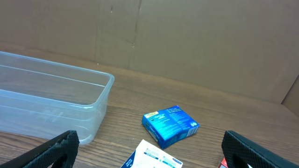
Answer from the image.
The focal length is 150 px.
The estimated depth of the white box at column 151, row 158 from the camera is 24.5 cm.
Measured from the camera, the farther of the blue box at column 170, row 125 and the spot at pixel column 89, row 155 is the blue box at column 170, row 125.
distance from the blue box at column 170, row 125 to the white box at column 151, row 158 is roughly 10.0 cm
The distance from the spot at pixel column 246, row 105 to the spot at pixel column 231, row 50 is 21.4 cm.
